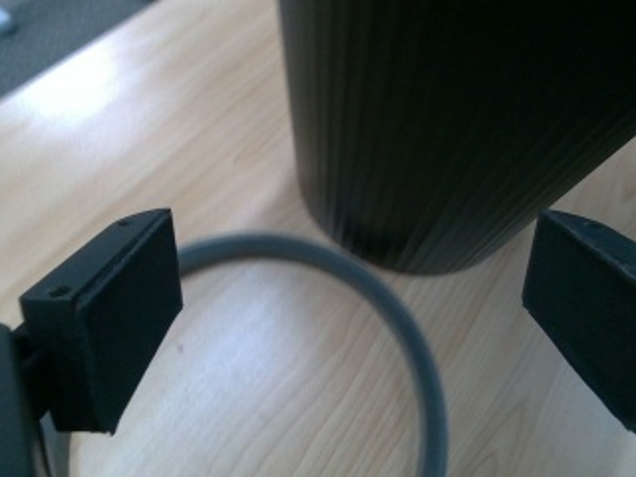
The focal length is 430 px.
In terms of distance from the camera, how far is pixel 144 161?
375mm

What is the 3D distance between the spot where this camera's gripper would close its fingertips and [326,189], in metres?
0.182

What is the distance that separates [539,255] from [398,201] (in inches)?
5.77

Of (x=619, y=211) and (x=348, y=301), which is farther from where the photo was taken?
(x=619, y=211)

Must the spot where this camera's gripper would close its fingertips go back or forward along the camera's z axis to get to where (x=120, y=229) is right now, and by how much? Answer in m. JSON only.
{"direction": "back", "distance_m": 0.017}

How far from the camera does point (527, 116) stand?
0.161m

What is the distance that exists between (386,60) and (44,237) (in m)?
0.305

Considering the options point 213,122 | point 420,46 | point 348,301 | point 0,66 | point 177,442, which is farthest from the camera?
point 0,66

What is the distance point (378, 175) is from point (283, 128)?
190 millimetres

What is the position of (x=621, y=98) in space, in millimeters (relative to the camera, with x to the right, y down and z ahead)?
(109, -50, 152)

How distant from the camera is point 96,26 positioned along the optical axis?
136.3 centimetres

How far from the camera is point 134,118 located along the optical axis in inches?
15.62

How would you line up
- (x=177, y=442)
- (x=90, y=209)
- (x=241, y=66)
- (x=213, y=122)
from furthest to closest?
(x=241, y=66), (x=213, y=122), (x=90, y=209), (x=177, y=442)

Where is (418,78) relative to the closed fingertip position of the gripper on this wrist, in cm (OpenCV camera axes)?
(3.2, -5.6, 5.5)

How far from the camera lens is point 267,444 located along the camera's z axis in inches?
10.96

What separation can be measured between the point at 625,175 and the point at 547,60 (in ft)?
1.036

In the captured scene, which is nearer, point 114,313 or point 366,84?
point 114,313

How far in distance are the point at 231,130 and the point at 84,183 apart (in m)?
0.132

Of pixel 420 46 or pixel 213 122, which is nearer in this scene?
pixel 420 46

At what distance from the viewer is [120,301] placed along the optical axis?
0.077 m

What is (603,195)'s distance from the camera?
372mm

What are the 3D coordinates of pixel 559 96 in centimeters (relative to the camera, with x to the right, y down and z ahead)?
(8.6, -5.1, 15.1)

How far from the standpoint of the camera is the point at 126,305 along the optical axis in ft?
0.259

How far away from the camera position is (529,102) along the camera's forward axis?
155 mm

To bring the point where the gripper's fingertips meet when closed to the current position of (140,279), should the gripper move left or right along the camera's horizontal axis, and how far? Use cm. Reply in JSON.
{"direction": "left", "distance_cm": 4.1}

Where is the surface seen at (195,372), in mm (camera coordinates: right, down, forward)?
(-84, 92, 297)

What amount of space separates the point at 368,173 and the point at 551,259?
14.9 centimetres
